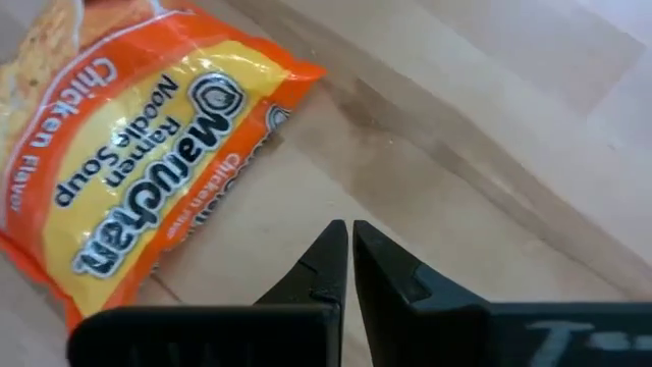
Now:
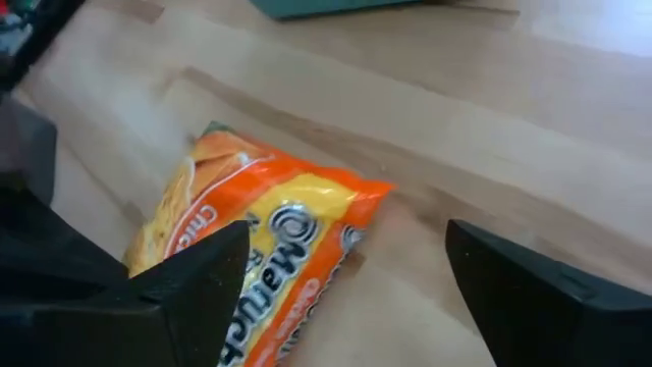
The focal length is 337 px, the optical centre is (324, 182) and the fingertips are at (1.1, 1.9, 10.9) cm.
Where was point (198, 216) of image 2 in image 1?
[89, 70]
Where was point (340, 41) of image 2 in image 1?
out of view
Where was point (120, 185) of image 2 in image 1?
out of view
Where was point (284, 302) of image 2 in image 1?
[202, 173]
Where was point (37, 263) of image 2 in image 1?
out of view
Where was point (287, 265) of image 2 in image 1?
[207, 137]
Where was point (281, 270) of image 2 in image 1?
[200, 142]
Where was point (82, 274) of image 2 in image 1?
out of view
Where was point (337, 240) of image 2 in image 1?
[263, 118]
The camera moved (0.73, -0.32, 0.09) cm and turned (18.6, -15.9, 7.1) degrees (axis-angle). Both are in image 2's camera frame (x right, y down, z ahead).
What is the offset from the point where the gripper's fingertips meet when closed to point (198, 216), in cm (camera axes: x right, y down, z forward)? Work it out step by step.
In image 1: (89, 70)
Lens distortion: small, but there's too little parallax to triangulate reliably
Depth: about 16.5 cm
Right of the camera = (x - centre x) * depth / focal length = (198 - 324) * 16.5 / 337 = -6.2 cm
Down from the camera = (y - centre y) * depth / focal length = (216 - 182) * 16.5 / 337 = 1.7 cm
Offset = (right, down, depth) - fingertips = (-6.2, 1.7, 16.5) - (1.1, 1.9, 10.9) = (-7.3, -0.2, 5.6) cm
Between the fingers? no
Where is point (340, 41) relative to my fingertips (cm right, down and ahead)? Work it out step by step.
In image 1: out of view, so can't triangulate
Depth: about 21.6 cm
Right of the camera = (x - centre x) * depth / focal length = (340 - 324) * 21.6 / 337 = 1.0 cm
Down from the camera = (y - centre y) * depth / focal length = (41 - 182) * 21.6 / 337 = -9.0 cm
Offset = (right, down, depth) - fingertips = (1.0, -9.0, 21.6) - (1.1, 1.9, 10.9) = (-0.1, -10.9, 10.7) cm
Between the fingers? no
